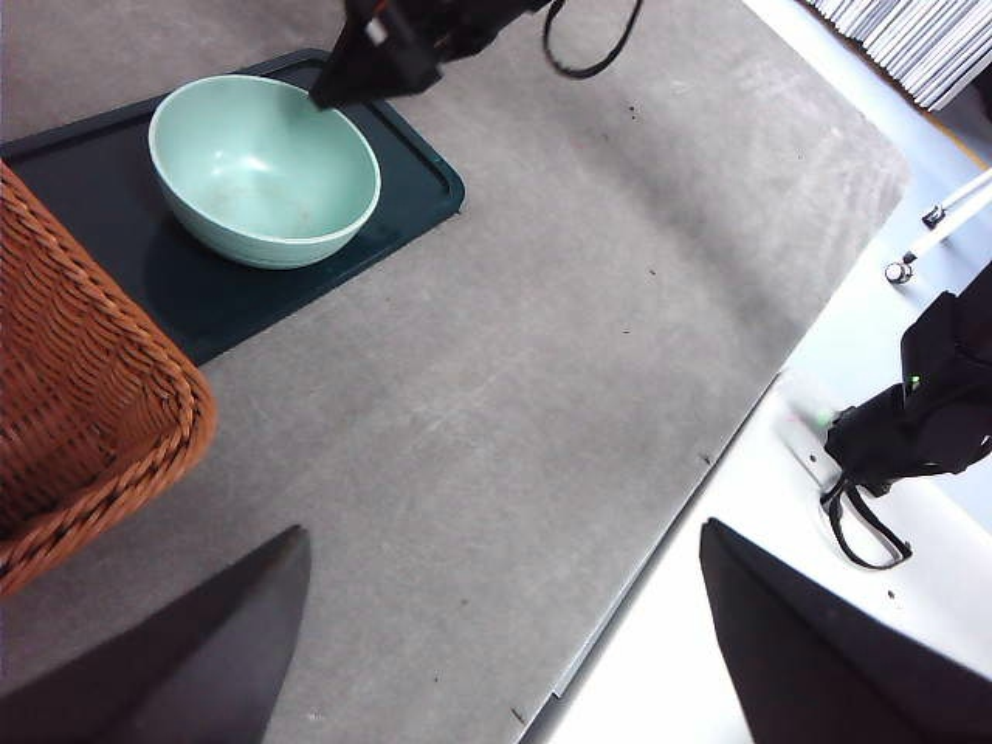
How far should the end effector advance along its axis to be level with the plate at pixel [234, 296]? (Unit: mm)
284 mm.
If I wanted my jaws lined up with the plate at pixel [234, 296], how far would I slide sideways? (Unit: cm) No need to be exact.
16 cm to the left.
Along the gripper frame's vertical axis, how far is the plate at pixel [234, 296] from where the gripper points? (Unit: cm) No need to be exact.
3 cm down.
